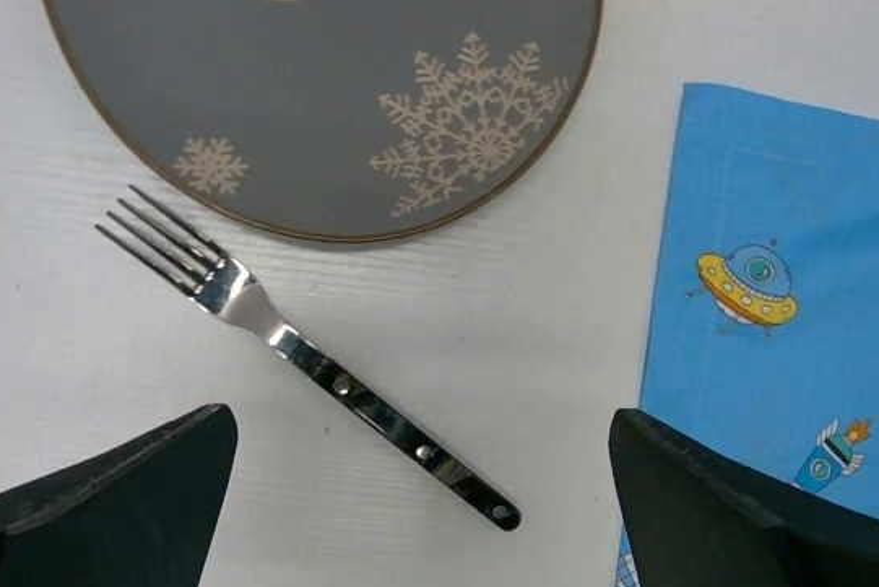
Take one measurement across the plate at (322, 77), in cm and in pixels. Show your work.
Actual span ≈ 18.7 cm
Edges: (88, 95), (577, 95)
Span in the image = 577 - 88 = 489 px
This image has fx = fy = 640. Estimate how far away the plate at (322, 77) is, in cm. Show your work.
Distance from the camera = focal length * actual span / span in the image = 640 * 18.7 / 489 = 24.5 cm
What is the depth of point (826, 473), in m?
0.318
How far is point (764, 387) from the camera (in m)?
0.309
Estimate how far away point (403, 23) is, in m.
0.259
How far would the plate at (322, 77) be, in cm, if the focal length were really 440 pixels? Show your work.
Distance from the camera = focal length * actual span / span in the image = 440 * 18.7 / 489 = 16.8 cm
